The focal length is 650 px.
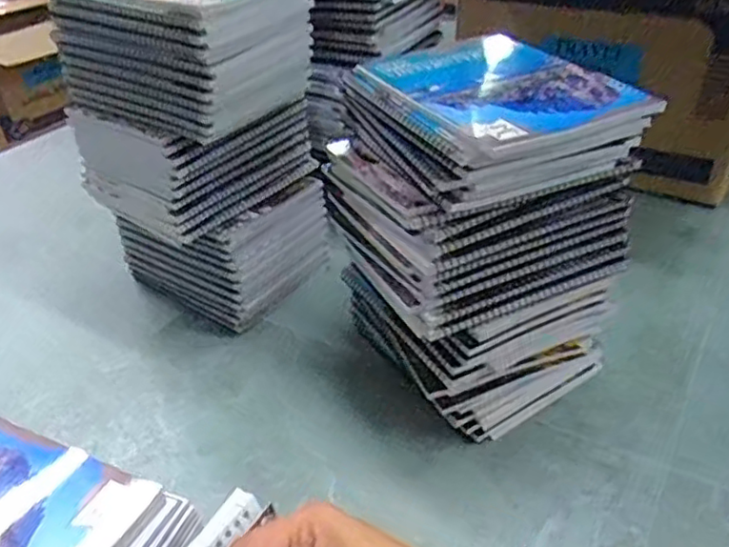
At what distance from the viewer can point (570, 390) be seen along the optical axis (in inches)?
24.55

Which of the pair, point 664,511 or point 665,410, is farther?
point 665,410

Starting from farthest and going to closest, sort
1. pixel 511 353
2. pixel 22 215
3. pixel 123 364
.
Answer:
pixel 22 215 > pixel 123 364 > pixel 511 353

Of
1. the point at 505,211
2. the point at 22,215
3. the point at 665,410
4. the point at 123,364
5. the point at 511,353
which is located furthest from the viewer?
the point at 22,215

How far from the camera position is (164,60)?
22.23 inches

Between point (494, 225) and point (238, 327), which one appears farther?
point (238, 327)

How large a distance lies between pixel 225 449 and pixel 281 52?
389 mm

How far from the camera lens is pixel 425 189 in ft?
1.505

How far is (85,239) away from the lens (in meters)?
0.878

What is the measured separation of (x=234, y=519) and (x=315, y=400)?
1.029ft

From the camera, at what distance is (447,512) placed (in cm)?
51.8

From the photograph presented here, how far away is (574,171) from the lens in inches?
19.13

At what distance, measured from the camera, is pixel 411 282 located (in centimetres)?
50.2

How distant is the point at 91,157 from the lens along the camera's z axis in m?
0.690

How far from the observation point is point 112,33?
582 millimetres

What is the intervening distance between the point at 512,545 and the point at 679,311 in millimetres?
367

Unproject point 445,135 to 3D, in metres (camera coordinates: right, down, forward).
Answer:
(0.054, -0.091, 0.432)

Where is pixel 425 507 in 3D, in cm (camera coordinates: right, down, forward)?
(4.9, 18.6, 52.1)

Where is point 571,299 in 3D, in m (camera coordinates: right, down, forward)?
(0.177, 0.022, 0.560)

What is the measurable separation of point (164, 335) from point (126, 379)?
7.4 centimetres

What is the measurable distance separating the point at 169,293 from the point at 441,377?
0.375m

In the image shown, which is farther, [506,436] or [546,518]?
[506,436]

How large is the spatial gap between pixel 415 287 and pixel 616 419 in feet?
0.825
